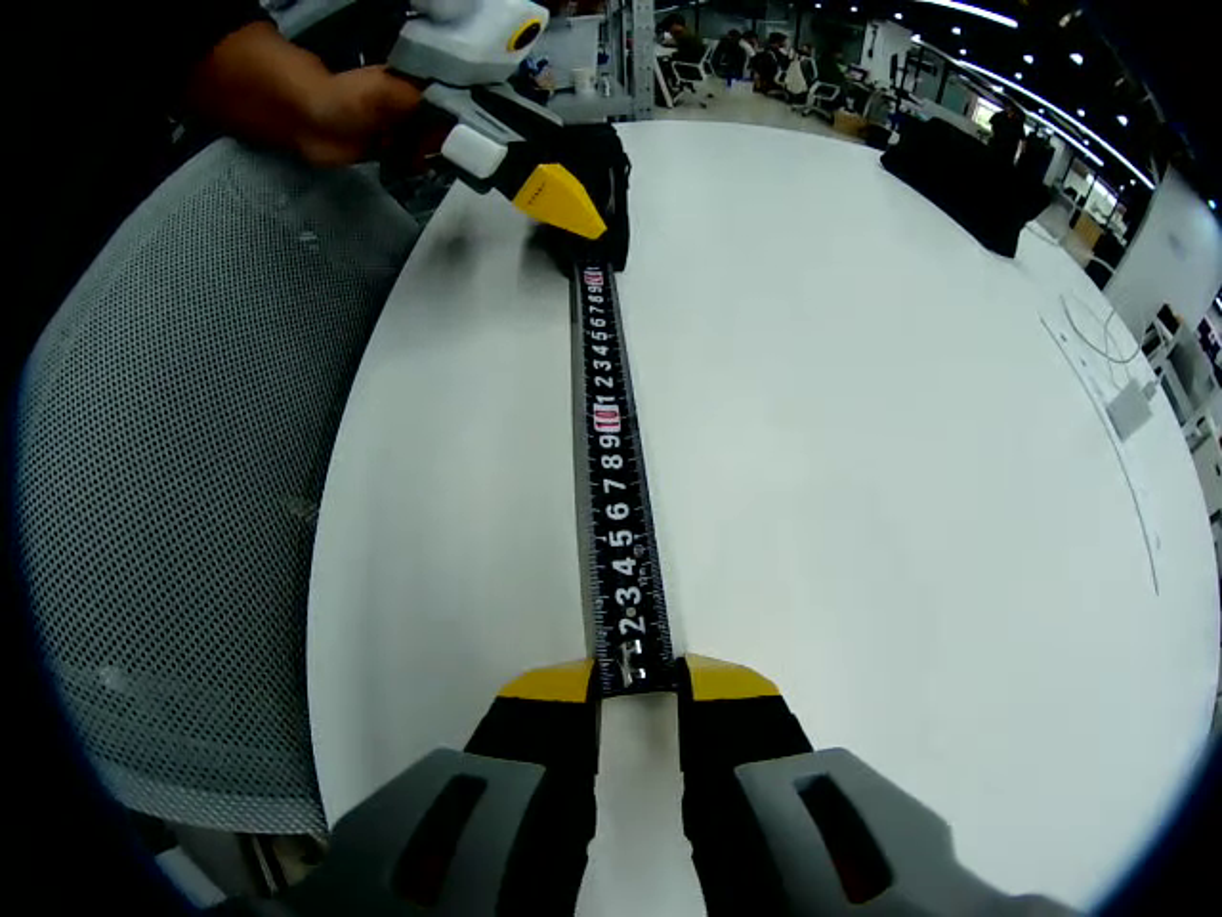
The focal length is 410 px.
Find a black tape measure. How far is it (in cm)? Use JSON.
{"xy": [634, 654], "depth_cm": 11.5}
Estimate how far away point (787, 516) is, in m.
0.15
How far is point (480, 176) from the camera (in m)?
0.16
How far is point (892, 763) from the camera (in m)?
0.10
